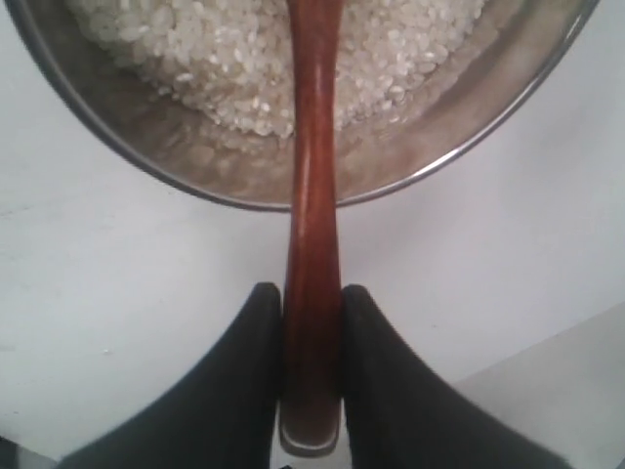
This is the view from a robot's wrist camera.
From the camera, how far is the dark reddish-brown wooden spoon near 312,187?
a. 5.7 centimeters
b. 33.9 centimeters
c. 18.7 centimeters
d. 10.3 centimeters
d
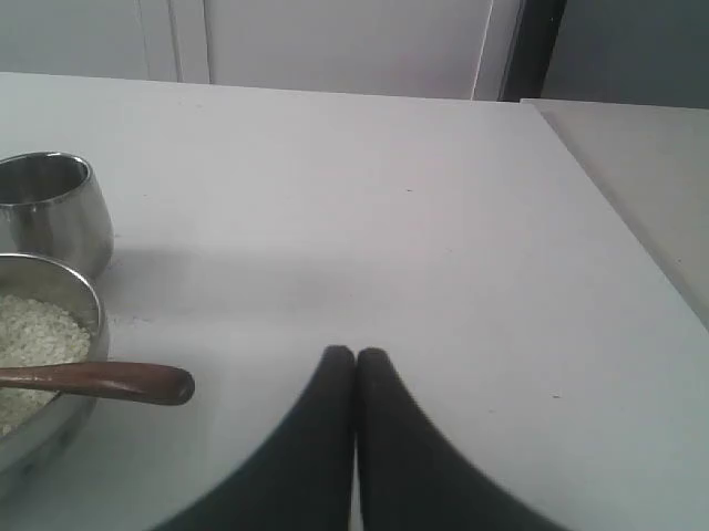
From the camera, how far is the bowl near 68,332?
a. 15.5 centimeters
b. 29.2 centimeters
b
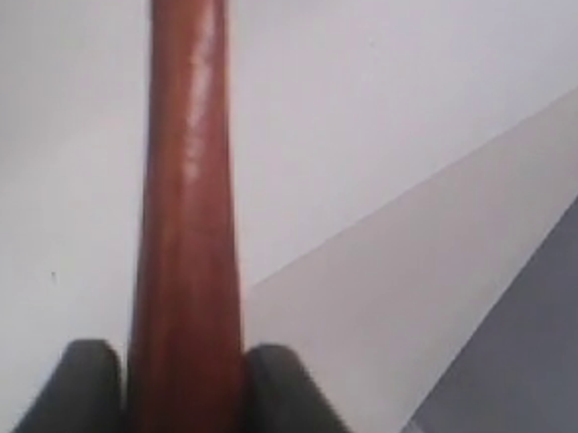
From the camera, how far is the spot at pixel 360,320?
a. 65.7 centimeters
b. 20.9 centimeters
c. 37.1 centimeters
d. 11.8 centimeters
a
